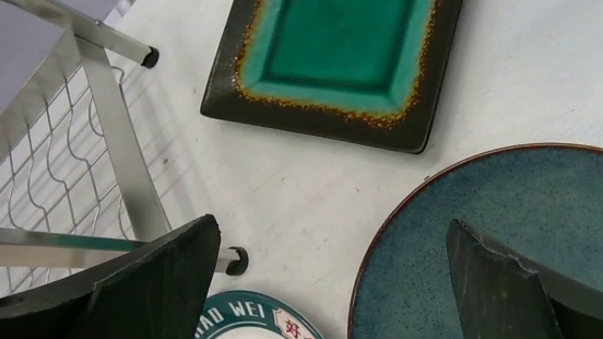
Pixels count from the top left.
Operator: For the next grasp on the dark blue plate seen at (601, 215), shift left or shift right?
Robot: right
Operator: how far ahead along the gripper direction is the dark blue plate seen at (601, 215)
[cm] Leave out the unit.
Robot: 4.2
